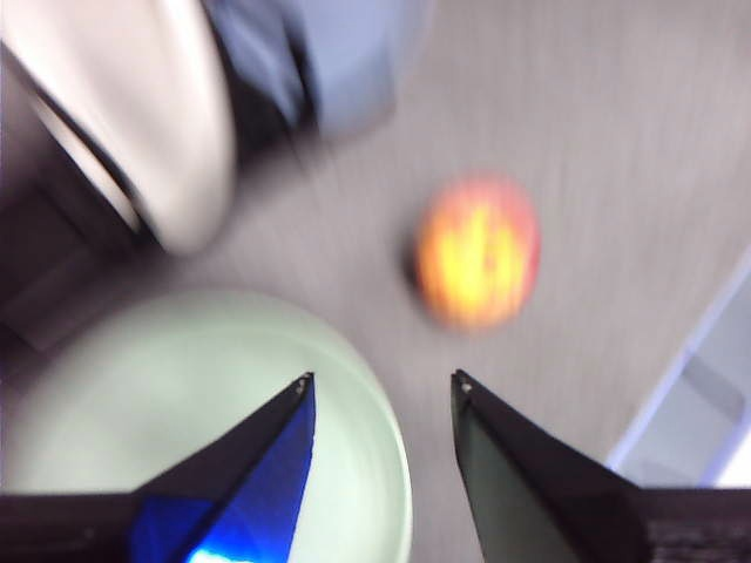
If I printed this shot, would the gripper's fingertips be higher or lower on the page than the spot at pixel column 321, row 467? Higher
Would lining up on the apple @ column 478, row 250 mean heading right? Yes
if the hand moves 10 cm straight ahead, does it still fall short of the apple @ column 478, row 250 Yes
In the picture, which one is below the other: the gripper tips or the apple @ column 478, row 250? The gripper tips
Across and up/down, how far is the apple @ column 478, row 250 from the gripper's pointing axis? Right: 5.7 cm and down: 2.2 cm
